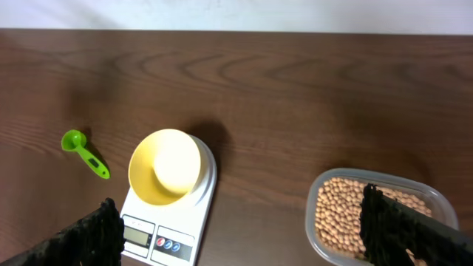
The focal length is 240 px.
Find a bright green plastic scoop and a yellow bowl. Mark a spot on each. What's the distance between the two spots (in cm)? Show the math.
Bright green plastic scoop: pixel (75, 140), depth ≈ 51.5 cm
Yellow bowl: pixel (165, 162), depth ≈ 40.8 cm
Difference across the image ≈ 22.9 cm
Depth difference = 51.5 - 40.8 = 10.7 cm
Distance = sqrt(difference across the image^2 + depth difference^2) = sqrt(22.9^2 + 10.7^2) = 25.3 cm
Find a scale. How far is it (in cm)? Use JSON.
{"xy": [163, 227], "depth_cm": 39.3}
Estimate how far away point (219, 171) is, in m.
0.43
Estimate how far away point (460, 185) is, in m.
0.34
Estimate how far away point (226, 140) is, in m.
0.45
